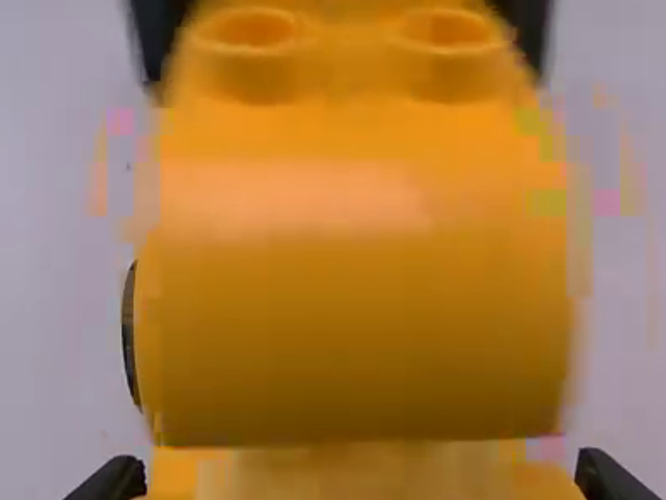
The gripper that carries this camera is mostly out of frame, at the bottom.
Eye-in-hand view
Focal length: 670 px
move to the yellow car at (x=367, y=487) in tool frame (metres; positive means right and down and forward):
[0.001, -0.025, -0.023]
